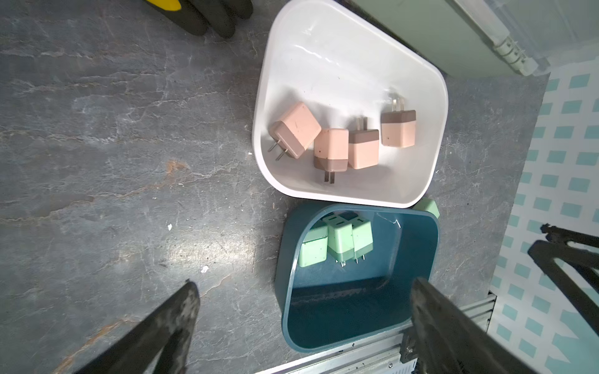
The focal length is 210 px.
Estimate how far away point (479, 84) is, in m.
0.397
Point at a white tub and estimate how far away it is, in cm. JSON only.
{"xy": [333, 65], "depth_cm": 25.7}
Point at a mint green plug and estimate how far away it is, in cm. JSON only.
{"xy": [340, 246], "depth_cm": 27.7}
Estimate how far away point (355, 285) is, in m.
0.339
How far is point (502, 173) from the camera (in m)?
0.500
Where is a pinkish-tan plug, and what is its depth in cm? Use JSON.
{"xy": [294, 131], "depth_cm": 22.4}
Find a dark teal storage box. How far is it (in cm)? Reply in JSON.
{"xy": [340, 304], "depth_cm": 31.2}
